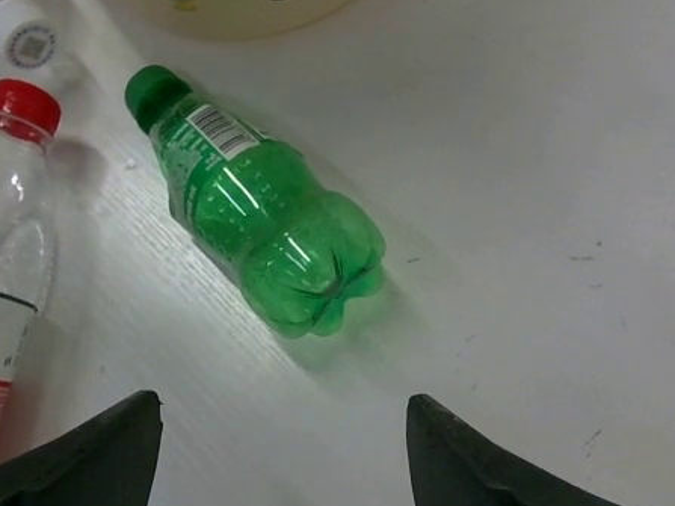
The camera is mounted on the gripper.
(1) Looking at the picture, what's the actual width of the green bottle @ (260, 222) in centimetres? Round it. Tell me briefly.
Solution: In reality, the green bottle @ (260, 222) is 6 centimeters wide.
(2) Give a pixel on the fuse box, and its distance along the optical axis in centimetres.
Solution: I don't see the fuse box anywhere in the frame.
